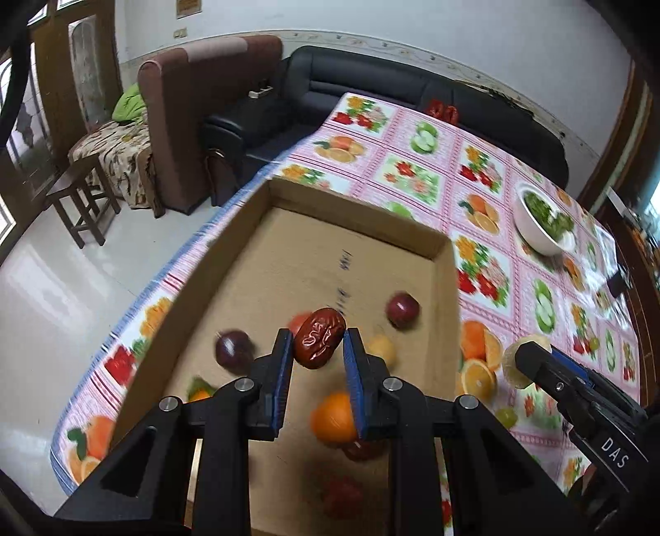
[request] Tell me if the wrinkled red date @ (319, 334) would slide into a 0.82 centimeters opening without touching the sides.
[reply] nope
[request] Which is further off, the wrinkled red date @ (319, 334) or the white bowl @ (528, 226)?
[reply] The white bowl is more distant.
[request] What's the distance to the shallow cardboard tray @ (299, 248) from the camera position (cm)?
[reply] Around 24.4 centimeters.
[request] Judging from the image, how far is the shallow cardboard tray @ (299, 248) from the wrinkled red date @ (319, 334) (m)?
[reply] Somewhere around 0.140 meters.
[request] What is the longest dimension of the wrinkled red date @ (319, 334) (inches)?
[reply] 1.2 inches, roughly.
